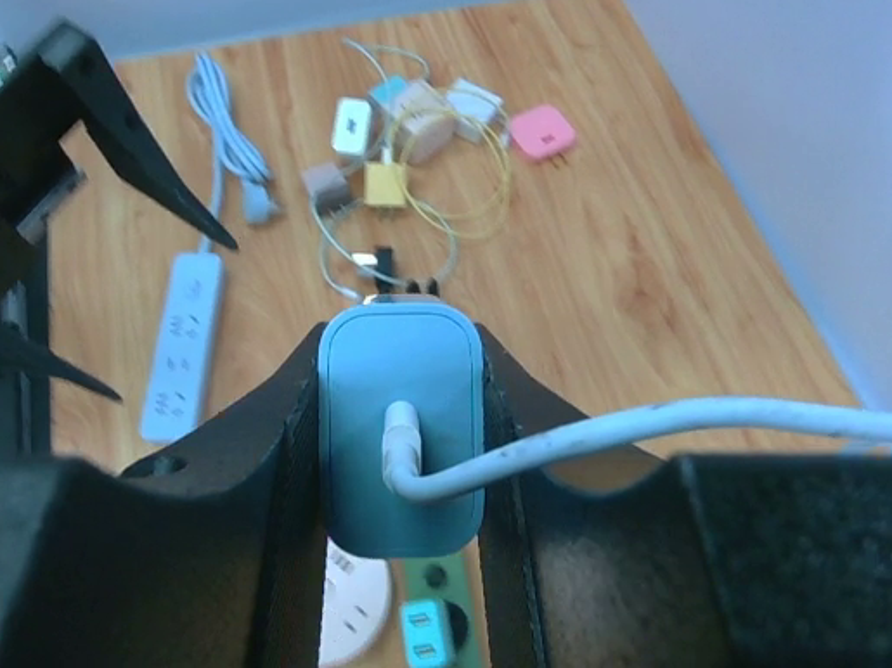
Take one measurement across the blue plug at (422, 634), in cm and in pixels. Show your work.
Physical size ≈ 3.1 cm
Edge pixels: (404, 637), (451, 631)
Size in the image = √((451 − 404)² + (637 − 631)²) = 47 px
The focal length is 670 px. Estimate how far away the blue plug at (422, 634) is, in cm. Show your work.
Distance from the camera = focal length × physical size ÷ size in the image = 670 × 3.1 ÷ 47 = 44.2 cm
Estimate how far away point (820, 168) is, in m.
0.60
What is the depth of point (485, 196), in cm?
70.4
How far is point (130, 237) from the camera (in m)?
0.66
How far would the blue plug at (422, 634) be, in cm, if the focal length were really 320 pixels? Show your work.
Distance from the camera = focal length × physical size ÷ size in the image = 320 × 3.1 ÷ 47 = 21.1 cm
